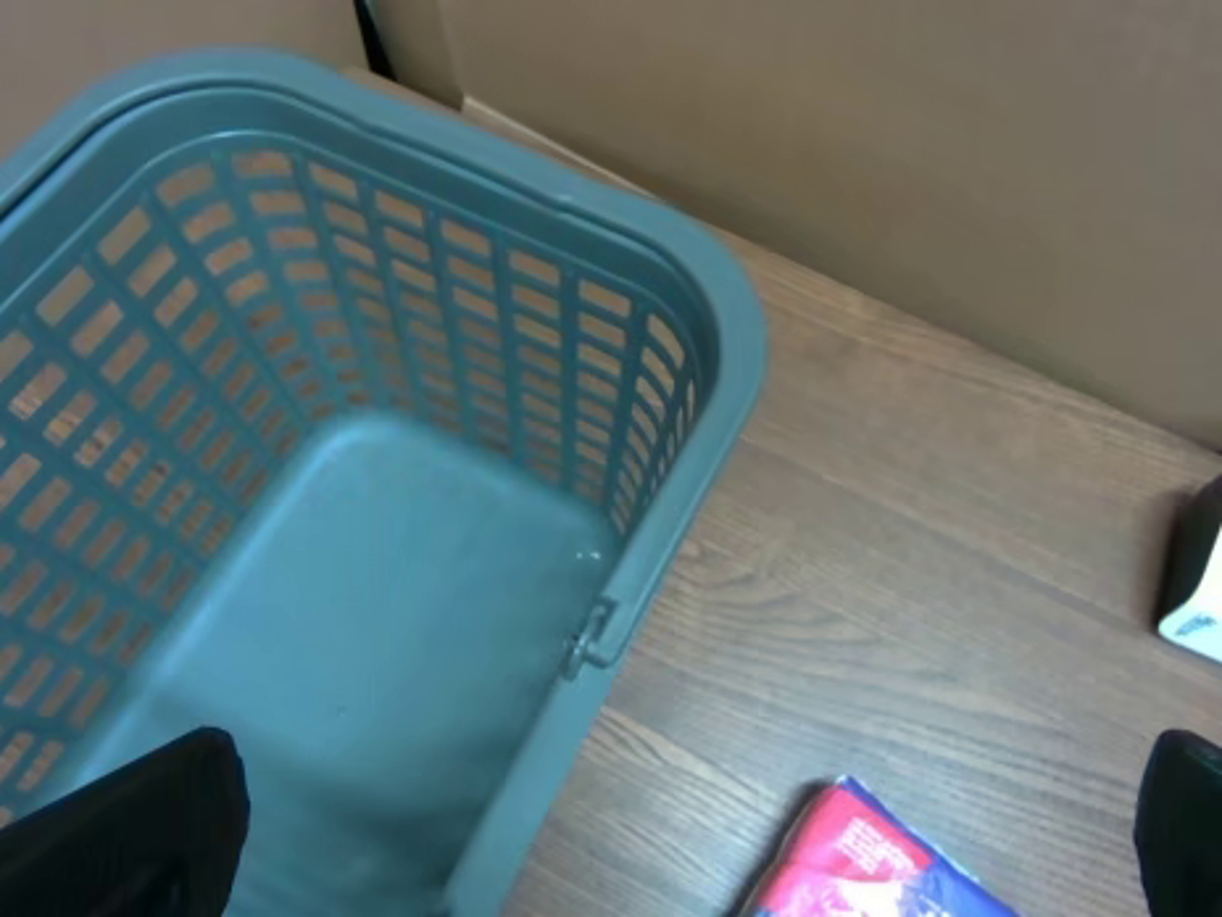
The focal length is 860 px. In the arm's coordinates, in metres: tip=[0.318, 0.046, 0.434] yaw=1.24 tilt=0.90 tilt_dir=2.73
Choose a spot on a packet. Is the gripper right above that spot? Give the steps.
Packet: at (886, 884)
Where the gripper would land: (589, 859)
Gap right in the image: about 0.156 m
Gap up in the image: about -0.011 m
Image right, in the arm's axes = (cos(yaw), sin(yaw)) = (cos(1.24), sin(1.24)) = (0.325, 0.946)
Image up, in the arm's axes = (-sin(yaw), cos(yaw)) = (-0.946, 0.325)
Move = gap right * image right + gap up * image up = 0.156 * (0.325, 0.946) + (-0.011) * (-0.946, 0.325) = (0.061, 0.144) m
New position = tip + move = (0.318, 0.046) + (0.061, 0.144) = (0.379, 0.190) m
Distance to move = sqrt(0.061^2 + 0.144^2) = 0.156 m
Lined up (within 0.02 m)? 0.156 >= 0.02, so no
